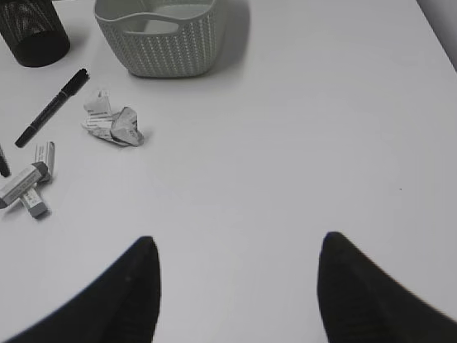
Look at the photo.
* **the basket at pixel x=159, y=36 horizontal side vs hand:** left
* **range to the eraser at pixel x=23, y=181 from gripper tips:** 37.2 cm
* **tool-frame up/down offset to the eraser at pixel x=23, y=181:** down: 10.0 cm
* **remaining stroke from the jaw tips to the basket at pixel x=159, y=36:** 40.0 cm
